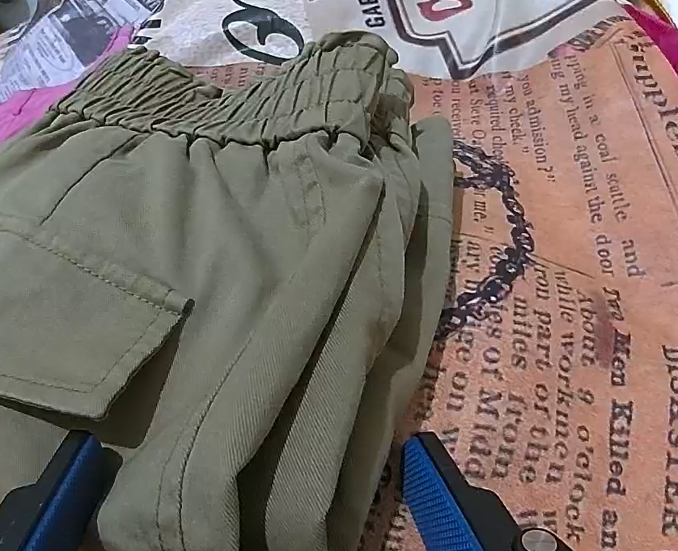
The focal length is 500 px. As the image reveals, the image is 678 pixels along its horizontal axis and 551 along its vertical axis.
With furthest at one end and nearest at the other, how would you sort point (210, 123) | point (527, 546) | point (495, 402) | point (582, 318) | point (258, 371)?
point (210, 123) > point (582, 318) > point (495, 402) > point (258, 371) > point (527, 546)

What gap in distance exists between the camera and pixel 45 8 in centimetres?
60.7

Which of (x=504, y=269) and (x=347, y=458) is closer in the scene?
(x=347, y=458)

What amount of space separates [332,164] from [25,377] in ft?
0.36

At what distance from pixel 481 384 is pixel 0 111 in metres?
0.61

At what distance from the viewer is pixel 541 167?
22.8cm

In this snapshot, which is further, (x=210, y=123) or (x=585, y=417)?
(x=210, y=123)

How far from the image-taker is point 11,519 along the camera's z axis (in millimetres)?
64

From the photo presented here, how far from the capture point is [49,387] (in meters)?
0.11

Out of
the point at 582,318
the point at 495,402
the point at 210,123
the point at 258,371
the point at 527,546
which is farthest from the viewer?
the point at 210,123

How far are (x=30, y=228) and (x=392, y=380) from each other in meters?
0.12

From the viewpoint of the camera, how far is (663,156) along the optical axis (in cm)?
19.1

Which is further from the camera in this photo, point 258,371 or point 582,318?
point 582,318

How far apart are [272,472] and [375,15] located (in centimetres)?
30.4

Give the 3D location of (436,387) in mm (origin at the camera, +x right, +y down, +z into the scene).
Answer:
(27, 29, 131)

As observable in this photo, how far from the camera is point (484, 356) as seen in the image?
13.9cm

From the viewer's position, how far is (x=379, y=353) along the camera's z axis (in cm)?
12.6

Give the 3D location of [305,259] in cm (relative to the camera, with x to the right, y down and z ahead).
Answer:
(-0.9, -0.4, 12.8)

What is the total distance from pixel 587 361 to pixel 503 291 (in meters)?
0.04

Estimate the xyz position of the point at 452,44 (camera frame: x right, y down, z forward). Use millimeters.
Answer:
(78, -148, 293)

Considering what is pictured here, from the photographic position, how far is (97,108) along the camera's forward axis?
0.19 m

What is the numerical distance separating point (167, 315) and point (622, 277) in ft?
0.54

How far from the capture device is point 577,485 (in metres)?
0.12
